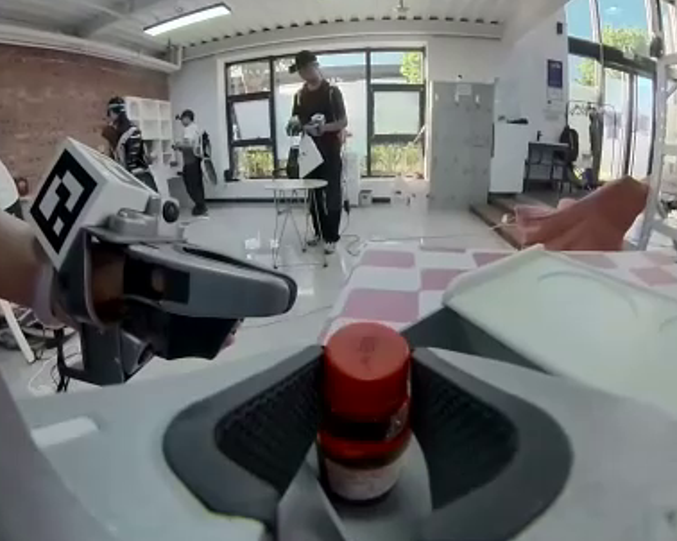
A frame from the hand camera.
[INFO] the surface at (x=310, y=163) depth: 2.165 metres
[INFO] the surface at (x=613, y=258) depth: 0.343 metres
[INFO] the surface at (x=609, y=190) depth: 0.868 metres
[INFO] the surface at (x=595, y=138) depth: 3.125 metres
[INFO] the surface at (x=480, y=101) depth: 2.930 metres
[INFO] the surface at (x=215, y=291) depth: 0.159 metres
